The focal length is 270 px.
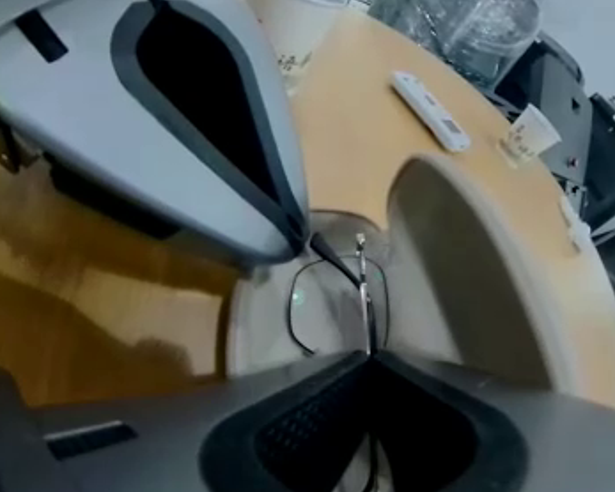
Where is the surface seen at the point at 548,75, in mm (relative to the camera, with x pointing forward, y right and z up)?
(425, 601, 445)

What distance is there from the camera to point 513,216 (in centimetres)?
26.3

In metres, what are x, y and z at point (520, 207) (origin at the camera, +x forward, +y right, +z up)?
(0.280, 0.280, 0.048)

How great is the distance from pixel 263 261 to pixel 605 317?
20.12 inches

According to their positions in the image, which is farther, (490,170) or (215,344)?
(490,170)

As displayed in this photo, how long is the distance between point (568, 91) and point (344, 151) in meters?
0.859

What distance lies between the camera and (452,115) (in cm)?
33.4

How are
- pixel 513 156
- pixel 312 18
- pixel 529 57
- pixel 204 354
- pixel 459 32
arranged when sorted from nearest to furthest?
pixel 204 354, pixel 312 18, pixel 513 156, pixel 459 32, pixel 529 57

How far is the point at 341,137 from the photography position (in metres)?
0.215

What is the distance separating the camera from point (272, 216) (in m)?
0.083

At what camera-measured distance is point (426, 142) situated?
261 millimetres

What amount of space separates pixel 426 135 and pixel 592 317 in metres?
0.354

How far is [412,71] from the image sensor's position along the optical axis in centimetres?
36.5

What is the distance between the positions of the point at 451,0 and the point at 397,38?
646 millimetres

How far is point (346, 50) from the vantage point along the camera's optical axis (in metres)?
0.312

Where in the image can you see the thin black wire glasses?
(326, 307)

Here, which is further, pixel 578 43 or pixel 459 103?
pixel 578 43

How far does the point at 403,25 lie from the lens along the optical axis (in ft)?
2.931
